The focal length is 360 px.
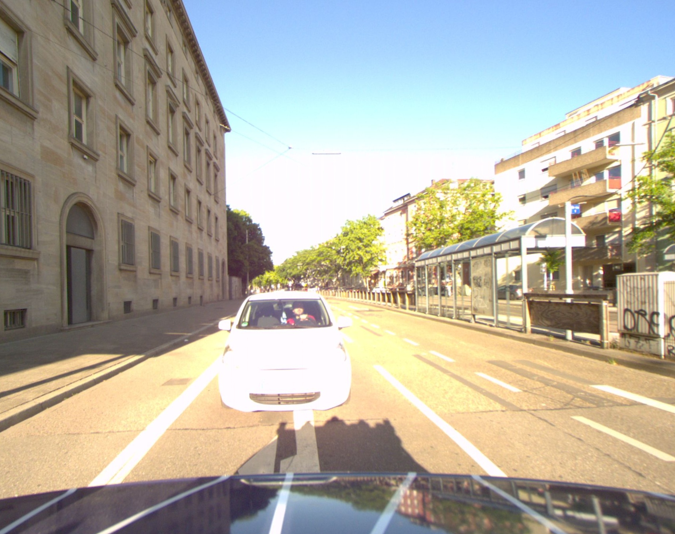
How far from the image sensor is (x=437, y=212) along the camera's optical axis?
143ft

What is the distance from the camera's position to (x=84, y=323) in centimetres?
1206

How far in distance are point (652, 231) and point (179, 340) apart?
30.1 m

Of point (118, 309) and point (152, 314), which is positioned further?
point (152, 314)

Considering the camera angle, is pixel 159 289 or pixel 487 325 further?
pixel 159 289

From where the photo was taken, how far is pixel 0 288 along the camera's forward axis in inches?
319

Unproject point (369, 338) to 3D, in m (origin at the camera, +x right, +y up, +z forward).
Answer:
(0.86, -2.22, 11.13)

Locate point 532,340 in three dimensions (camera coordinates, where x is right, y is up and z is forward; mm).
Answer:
(4785, -1870, 9736)

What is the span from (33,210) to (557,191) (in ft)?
141

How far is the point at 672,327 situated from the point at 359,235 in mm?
59180

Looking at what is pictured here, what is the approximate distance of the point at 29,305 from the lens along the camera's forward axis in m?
9.05

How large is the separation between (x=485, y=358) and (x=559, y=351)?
5.23 ft

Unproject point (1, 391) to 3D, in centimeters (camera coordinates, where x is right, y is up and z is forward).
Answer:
(-541, -198, 501)

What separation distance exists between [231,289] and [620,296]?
44306mm

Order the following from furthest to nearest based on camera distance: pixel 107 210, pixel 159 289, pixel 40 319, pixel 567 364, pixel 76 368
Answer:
pixel 159 289 → pixel 107 210 → pixel 40 319 → pixel 567 364 → pixel 76 368

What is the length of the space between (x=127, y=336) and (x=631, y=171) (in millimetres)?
39049

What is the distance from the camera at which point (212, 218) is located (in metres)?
32.7

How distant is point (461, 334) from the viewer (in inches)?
467

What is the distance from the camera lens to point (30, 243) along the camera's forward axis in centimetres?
921

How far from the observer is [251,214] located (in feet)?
202

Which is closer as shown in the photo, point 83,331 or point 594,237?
point 83,331

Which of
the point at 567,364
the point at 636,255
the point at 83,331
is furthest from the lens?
the point at 636,255

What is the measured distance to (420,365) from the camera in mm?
7454
